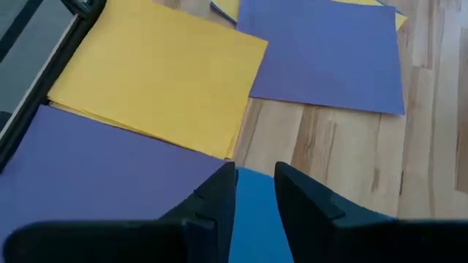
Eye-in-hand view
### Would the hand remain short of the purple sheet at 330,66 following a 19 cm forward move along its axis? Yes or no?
yes

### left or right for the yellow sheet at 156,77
left

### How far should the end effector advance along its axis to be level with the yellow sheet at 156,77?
31.2 cm

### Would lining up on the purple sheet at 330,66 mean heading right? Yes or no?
yes

